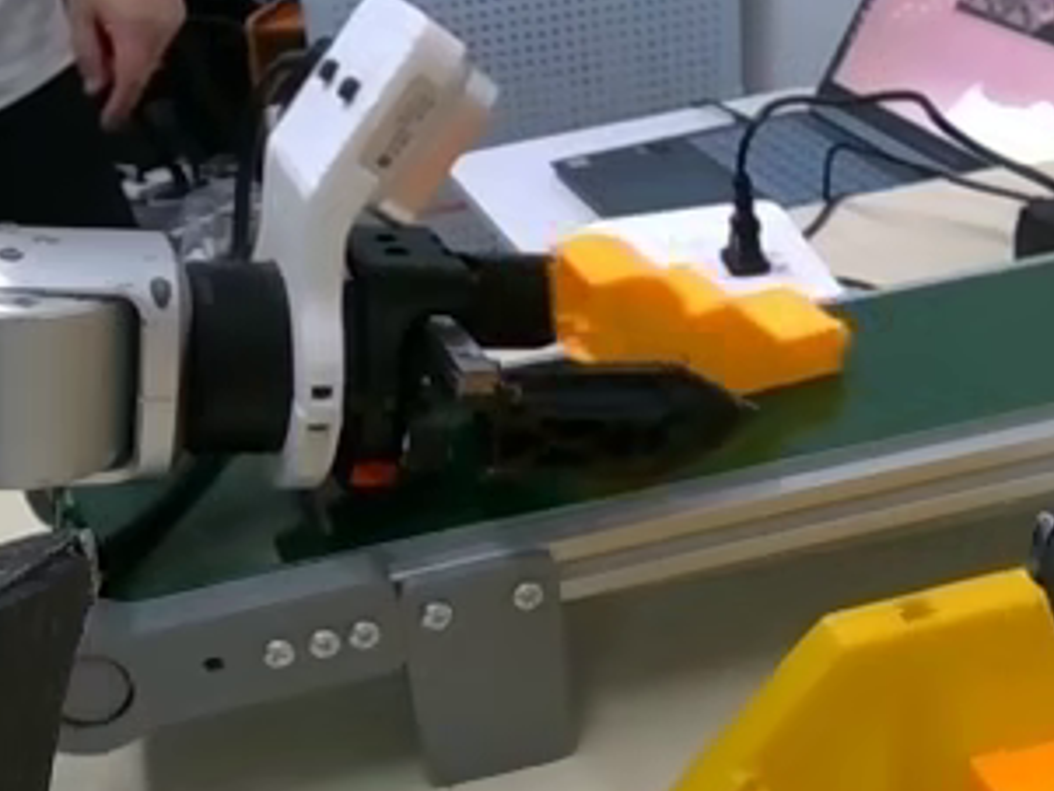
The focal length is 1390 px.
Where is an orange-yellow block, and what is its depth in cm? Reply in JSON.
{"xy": [628, 306], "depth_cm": 36.6}
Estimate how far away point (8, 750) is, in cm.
8.5
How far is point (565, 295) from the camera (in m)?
0.374
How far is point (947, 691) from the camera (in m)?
0.296
